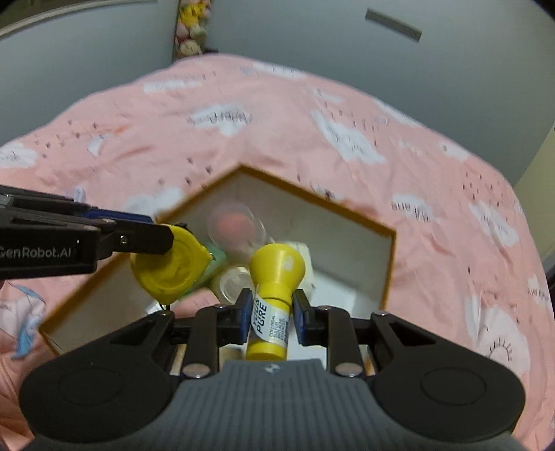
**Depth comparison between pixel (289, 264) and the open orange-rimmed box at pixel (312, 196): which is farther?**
open orange-rimmed box at pixel (312, 196)

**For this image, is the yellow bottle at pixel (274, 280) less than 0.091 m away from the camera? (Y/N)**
N.

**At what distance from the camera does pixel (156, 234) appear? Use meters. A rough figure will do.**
0.14

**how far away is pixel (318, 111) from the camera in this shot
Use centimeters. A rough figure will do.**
67

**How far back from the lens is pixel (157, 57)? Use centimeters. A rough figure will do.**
159

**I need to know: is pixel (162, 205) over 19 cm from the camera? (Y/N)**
Y.

